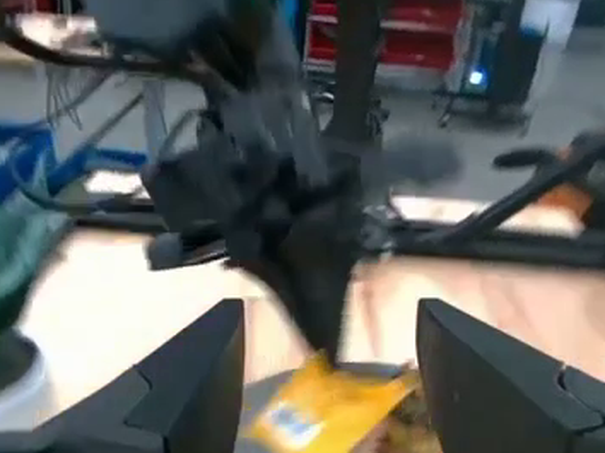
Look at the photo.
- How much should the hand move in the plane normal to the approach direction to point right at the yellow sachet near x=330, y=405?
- right 1.2 cm and down 11.3 cm
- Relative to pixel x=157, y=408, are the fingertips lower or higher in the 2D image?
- higher
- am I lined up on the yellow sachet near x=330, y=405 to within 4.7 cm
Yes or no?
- no
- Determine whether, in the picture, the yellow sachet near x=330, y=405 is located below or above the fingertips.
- below
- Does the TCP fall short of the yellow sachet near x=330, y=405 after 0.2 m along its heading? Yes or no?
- no
